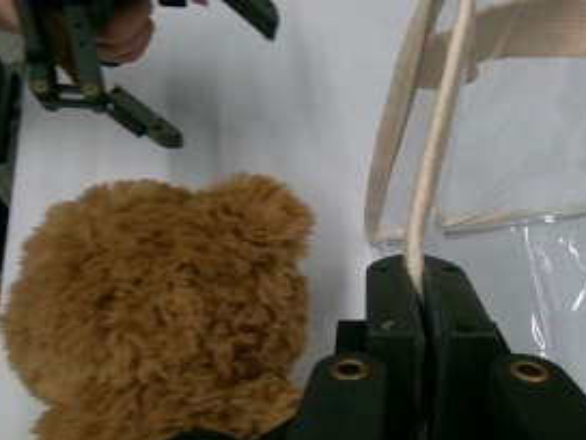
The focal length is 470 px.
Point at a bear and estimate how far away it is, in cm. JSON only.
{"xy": [156, 300], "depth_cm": 17.9}
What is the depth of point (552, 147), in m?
0.358
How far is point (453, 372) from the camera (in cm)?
7.5
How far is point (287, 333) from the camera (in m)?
0.212
